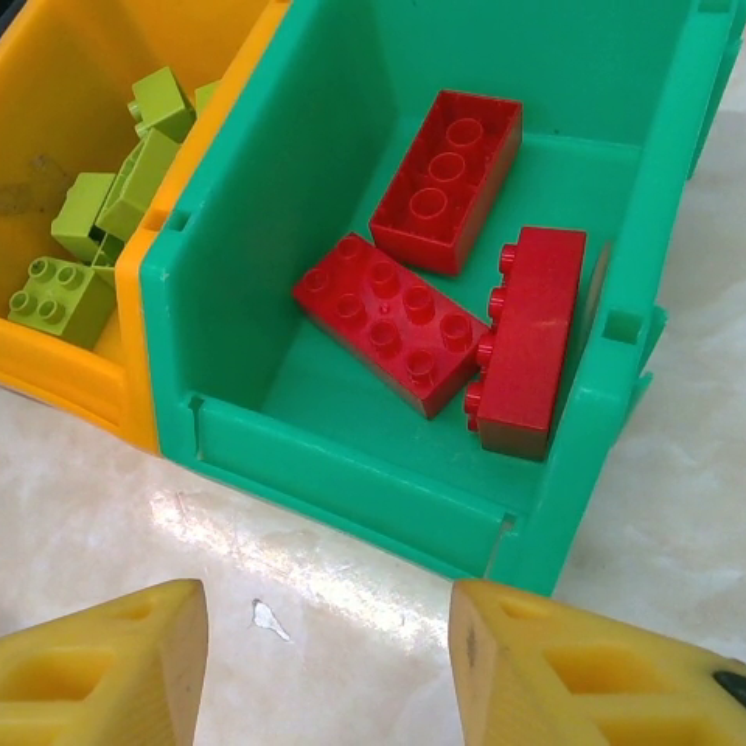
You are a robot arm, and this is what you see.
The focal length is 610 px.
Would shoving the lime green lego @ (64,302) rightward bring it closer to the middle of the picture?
yes

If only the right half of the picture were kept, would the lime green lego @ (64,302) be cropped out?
yes

